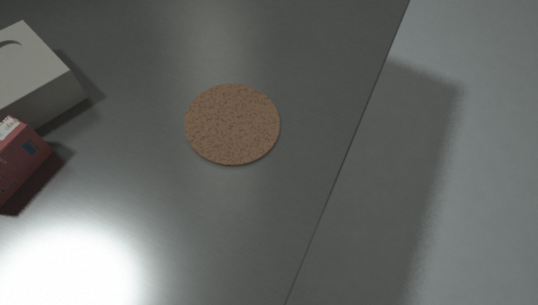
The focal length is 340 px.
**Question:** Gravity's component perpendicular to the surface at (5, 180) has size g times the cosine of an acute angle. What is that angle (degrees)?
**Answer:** 90

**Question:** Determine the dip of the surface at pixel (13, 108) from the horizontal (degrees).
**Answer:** 90

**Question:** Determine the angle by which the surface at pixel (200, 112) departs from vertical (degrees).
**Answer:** 90

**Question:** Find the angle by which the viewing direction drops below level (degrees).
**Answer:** 62

